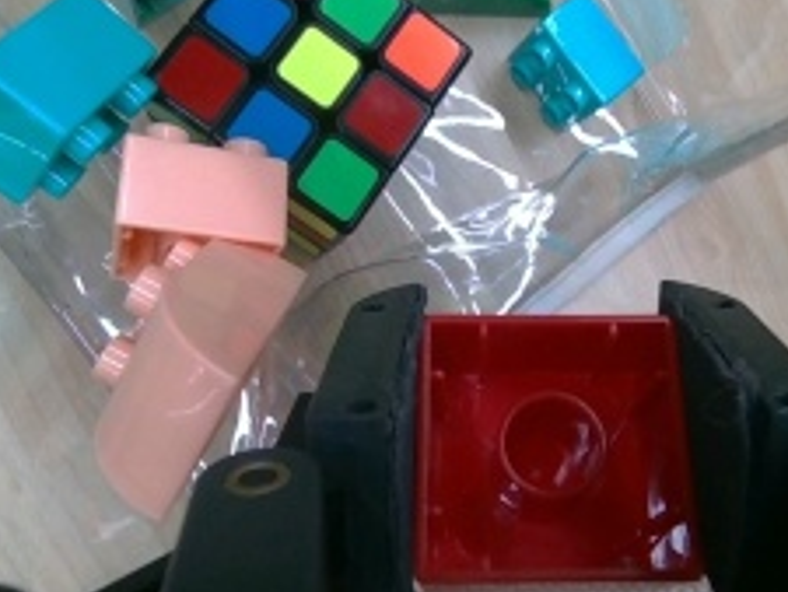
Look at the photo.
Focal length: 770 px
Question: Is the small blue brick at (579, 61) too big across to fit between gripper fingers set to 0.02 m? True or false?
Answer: true

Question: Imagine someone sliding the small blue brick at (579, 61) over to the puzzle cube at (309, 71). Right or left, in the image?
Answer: left

